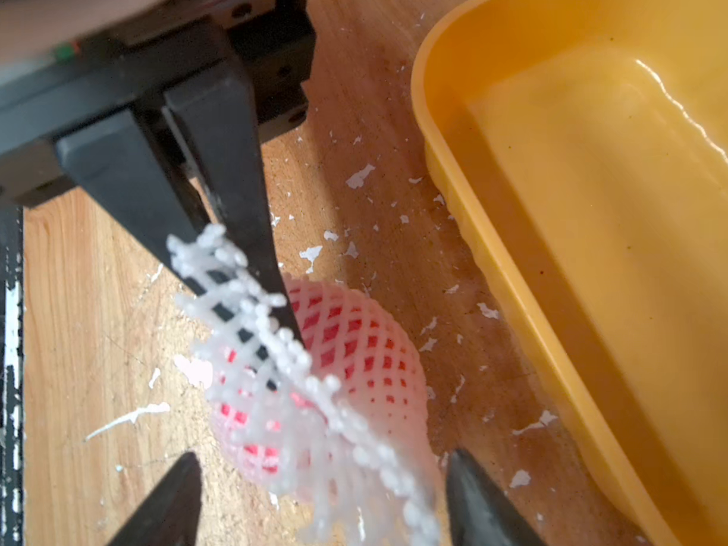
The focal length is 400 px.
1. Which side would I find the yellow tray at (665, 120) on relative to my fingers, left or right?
Right
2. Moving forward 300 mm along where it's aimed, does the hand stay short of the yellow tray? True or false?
False
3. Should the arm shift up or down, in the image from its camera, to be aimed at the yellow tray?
Up
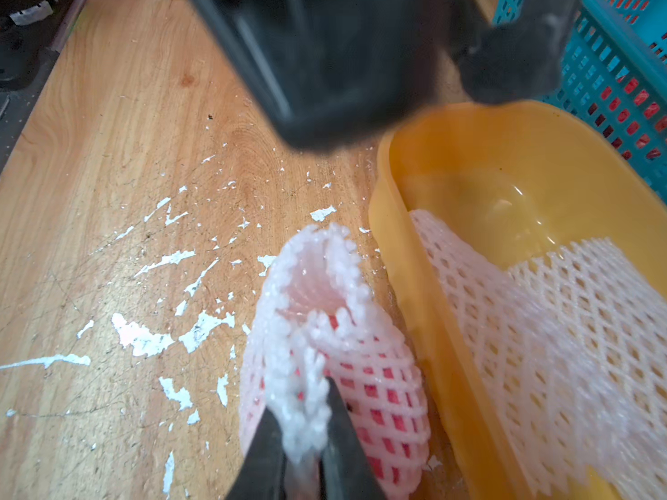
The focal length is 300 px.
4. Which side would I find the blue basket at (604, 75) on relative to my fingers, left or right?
Right
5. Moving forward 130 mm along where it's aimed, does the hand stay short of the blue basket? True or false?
True
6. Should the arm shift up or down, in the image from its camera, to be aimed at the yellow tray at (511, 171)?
Up
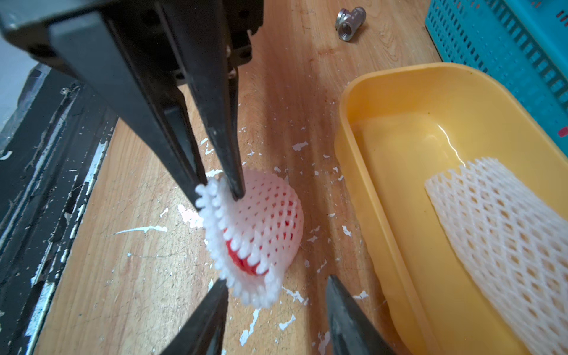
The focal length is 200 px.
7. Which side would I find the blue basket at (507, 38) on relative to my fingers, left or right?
Right
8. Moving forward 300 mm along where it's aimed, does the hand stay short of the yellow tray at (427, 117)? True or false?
False
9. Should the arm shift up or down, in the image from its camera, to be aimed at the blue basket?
Up
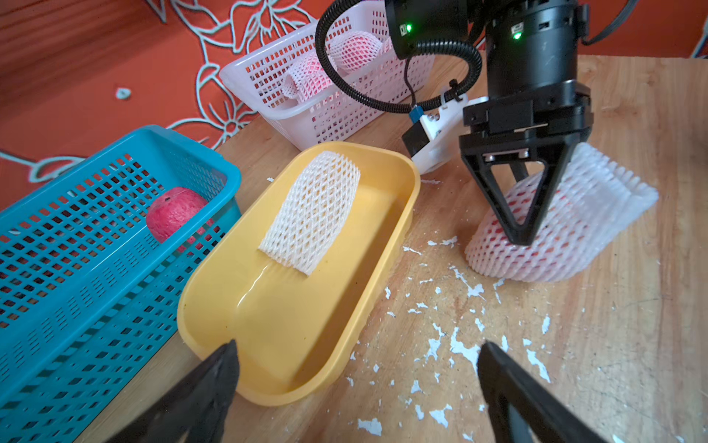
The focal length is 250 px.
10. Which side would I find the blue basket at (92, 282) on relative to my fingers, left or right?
Left
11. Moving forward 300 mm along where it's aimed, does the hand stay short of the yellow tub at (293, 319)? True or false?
False
